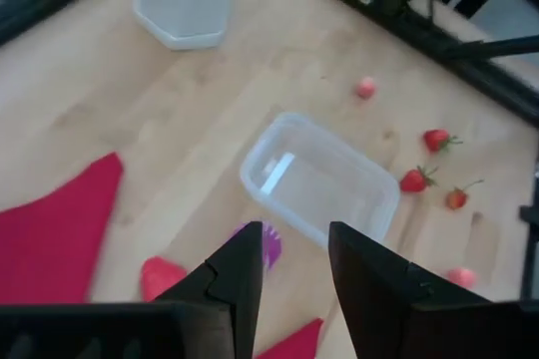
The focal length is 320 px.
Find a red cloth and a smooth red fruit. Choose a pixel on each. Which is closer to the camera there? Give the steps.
Red cloth: at (21, 252), depth ≈ 29.1 cm
Smooth red fruit: at (416, 180), depth ≈ 43.2 cm
Comparison: 29.1 < 43.2
Closer to the camera: red cloth
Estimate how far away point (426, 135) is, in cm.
50.0
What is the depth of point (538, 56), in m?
0.671
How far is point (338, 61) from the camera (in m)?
0.519
